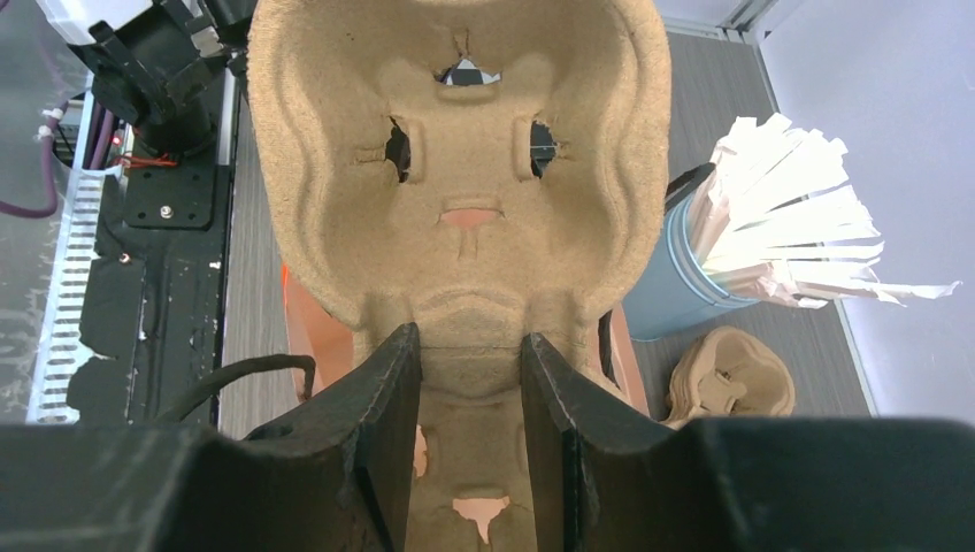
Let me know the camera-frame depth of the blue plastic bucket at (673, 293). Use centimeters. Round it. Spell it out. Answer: Forty-three centimetres
